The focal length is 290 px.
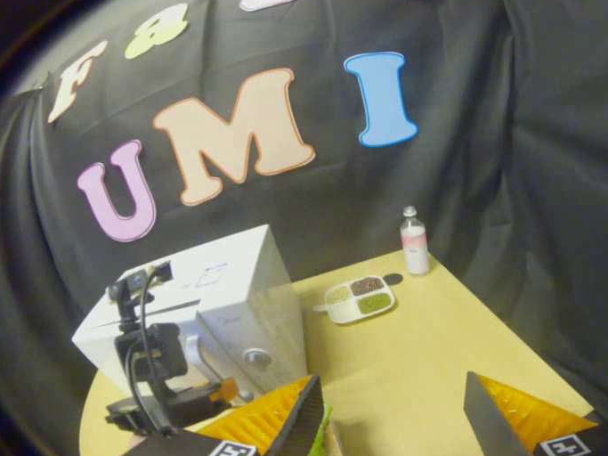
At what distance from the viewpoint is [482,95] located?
59.8cm

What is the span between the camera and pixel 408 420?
297 mm

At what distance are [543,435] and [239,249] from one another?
504mm

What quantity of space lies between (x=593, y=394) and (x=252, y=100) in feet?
4.34

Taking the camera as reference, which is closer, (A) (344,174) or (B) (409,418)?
(B) (409,418)

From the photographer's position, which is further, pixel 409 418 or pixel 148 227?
pixel 148 227

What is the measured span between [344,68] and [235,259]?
1.794 feet

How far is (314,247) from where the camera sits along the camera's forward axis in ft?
2.59

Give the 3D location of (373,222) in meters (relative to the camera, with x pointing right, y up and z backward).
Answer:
(0.188, 0.019, -0.767)

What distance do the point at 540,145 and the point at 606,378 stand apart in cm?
77.6

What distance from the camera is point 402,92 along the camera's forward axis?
622mm

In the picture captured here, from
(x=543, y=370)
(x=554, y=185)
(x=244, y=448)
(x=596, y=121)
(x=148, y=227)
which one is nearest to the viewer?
(x=244, y=448)

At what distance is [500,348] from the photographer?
1.127 feet

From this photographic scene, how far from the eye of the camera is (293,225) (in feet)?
2.50

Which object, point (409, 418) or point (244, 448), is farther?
point (409, 418)

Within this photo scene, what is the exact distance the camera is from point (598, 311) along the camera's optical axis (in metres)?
0.39

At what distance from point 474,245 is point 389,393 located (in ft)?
2.13

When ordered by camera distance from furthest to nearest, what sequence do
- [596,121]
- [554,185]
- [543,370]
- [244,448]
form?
[554,185] → [596,121] → [543,370] → [244,448]

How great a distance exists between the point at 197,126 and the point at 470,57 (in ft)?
2.37

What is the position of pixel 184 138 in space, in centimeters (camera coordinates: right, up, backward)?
(-31.8, 25.7, -64.9)

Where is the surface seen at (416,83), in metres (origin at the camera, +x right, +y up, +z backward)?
(0.248, 0.434, -0.611)

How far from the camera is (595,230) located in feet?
1.29

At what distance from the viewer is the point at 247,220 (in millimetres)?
749
